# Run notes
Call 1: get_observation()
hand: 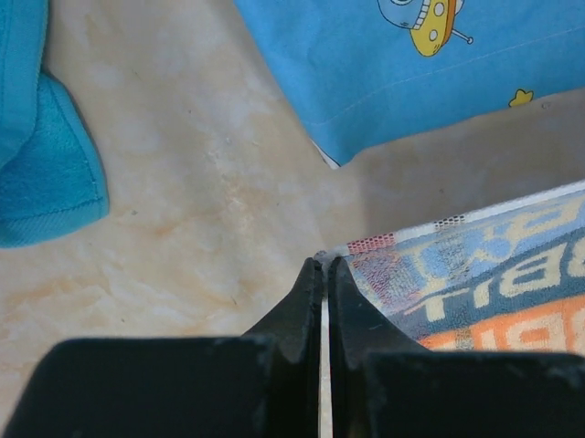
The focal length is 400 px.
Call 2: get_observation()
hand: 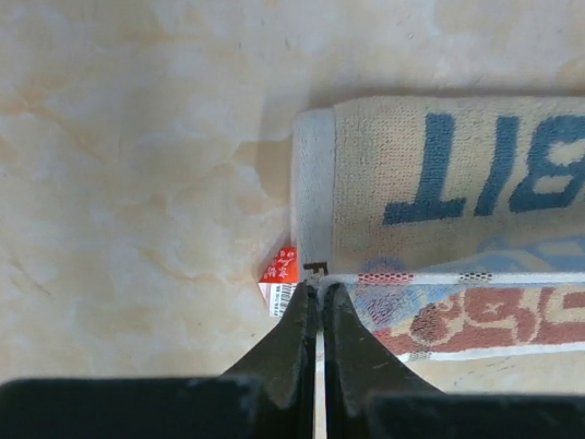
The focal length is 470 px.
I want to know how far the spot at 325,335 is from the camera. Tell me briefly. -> 10.3 centimetres or so.
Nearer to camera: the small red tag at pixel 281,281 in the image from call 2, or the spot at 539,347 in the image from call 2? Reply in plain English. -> Going with the small red tag at pixel 281,281 in the image from call 2.
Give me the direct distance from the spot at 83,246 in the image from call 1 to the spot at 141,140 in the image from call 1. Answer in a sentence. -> I get 7.8 centimetres.
